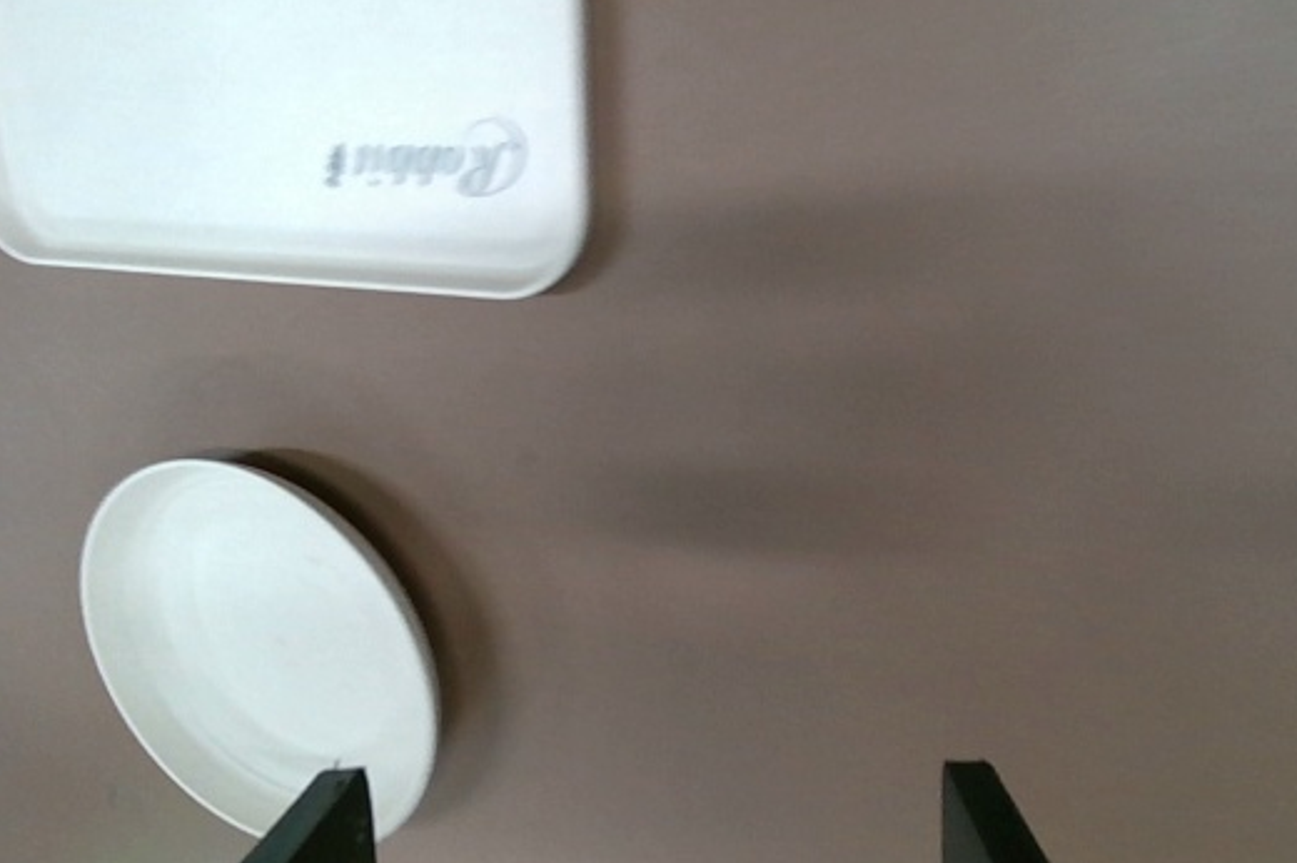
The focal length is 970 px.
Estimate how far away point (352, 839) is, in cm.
14.2
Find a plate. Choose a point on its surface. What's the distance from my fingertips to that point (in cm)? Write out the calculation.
Where the fingertips would meet: pixel (658, 781), depth ~ 16.4 cm
Plate: pixel (258, 644), depth ~ 46.1 cm
Forward = object depth - fingertip depth = 46.1 - 16.4 = 29.7 cm
Right of the fingertips ~ -21.2 cm
Down from the fingertips ~ 4.3 cm
Distance = sqrt(forward**2 + right**2 + down**2) = sqrt(29.7**2 + (-21.2)**2 + 4.3**2) = 36.7 cm
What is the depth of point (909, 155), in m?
0.299
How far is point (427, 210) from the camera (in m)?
0.361
